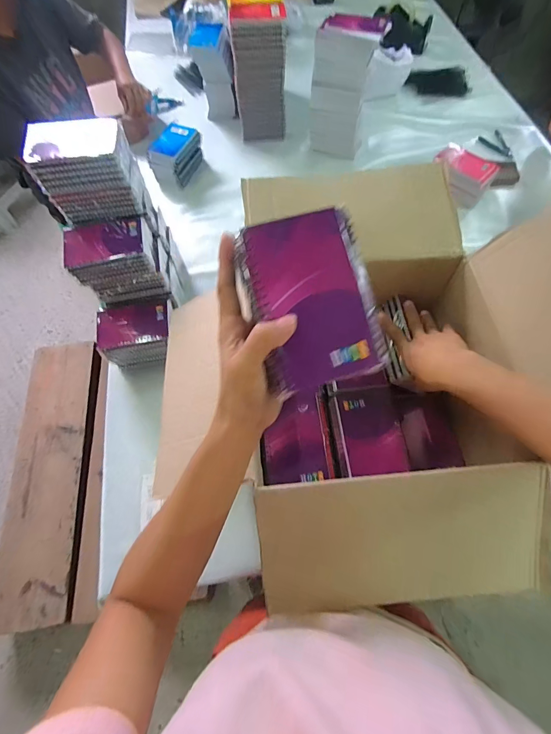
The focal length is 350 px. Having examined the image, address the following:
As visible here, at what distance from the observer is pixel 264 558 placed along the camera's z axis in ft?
1.152

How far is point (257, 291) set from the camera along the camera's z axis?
267mm

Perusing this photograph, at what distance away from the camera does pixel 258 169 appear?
1109 mm

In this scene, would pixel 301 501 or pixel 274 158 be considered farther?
pixel 274 158

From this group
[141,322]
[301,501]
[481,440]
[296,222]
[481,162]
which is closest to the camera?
[296,222]

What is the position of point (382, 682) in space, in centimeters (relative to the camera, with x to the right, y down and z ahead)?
(6.4, 18.8, 20.9)

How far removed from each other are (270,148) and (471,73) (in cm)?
80.2

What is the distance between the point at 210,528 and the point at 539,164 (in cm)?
137.2

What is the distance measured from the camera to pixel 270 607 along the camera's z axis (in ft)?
1.157

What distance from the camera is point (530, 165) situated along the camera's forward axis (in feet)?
3.439

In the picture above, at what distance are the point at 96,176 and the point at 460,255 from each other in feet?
1.870

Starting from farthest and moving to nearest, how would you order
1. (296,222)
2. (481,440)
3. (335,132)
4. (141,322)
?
(335,132)
(141,322)
(481,440)
(296,222)

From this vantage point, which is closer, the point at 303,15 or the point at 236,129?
the point at 236,129

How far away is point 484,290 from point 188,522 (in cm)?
42.9

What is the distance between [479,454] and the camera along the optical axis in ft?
1.609

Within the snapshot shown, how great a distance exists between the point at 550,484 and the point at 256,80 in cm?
119.0

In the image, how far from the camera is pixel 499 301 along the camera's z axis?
1.345 ft

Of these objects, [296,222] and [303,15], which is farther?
[303,15]

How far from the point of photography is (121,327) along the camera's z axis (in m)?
0.688

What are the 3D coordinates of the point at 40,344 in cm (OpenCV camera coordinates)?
(-132.6, -13.1, 198.5)

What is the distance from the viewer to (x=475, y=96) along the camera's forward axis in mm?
1220

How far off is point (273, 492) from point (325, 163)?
3.565ft

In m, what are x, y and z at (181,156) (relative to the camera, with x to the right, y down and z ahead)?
(-0.264, -0.597, 0.979)
